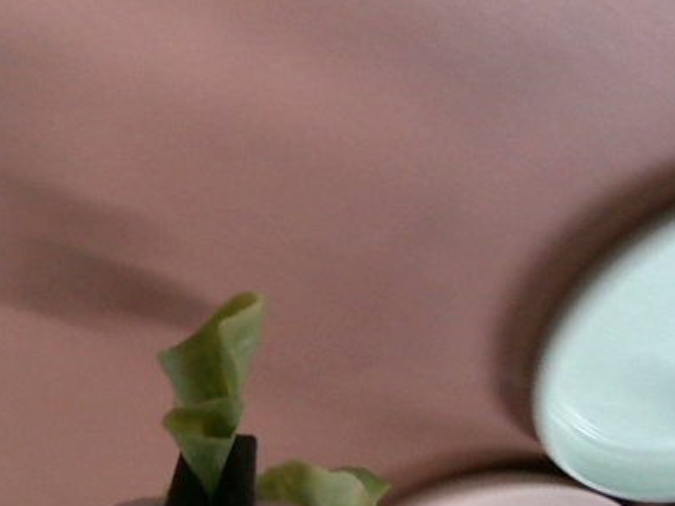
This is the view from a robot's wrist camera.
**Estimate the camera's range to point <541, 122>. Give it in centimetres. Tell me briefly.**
From the lens, point <541, 122> is about 29.1 centimetres away.

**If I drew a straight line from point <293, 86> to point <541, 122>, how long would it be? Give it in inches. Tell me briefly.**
The actual distance between point <293, 86> and point <541, 122> is close to 4.2 inches.

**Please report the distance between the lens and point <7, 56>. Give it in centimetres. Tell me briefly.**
In camera coordinates, point <7, 56> has a depth of 23.2 centimetres.

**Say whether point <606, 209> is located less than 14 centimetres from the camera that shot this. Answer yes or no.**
no

